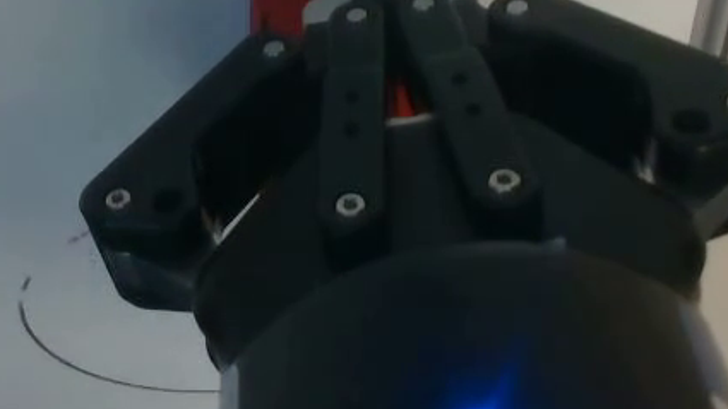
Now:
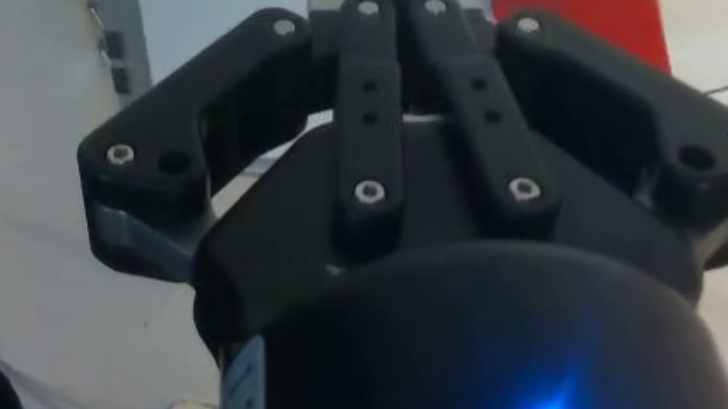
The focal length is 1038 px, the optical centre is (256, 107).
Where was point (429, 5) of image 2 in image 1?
moved
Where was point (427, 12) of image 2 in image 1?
moved
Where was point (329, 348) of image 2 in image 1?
on the gripper
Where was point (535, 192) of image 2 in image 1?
moved
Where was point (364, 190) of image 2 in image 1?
moved
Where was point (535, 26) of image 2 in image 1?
moved
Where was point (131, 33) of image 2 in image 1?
out of view
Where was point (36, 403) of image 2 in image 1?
out of view
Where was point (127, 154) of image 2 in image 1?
moved
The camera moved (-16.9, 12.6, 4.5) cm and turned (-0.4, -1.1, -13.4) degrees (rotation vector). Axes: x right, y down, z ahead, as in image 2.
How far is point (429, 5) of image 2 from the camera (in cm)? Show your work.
Same point in image 1: it moved, so can't triangulate
Depth ≈ 18.4 cm
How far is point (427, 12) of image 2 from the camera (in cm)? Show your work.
Same point in image 1: it moved, so can't triangulate
Depth ≈ 18.1 cm
